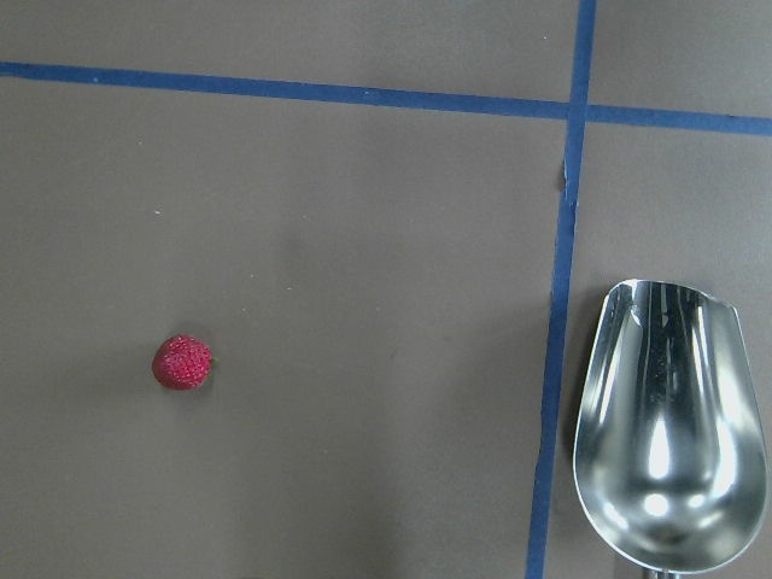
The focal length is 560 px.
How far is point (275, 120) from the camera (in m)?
0.328
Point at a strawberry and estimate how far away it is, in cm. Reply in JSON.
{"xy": [183, 356], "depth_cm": 30.5}
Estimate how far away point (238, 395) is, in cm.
32.8
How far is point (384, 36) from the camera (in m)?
0.326
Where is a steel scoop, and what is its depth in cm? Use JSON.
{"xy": [671, 475], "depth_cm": 29.7}
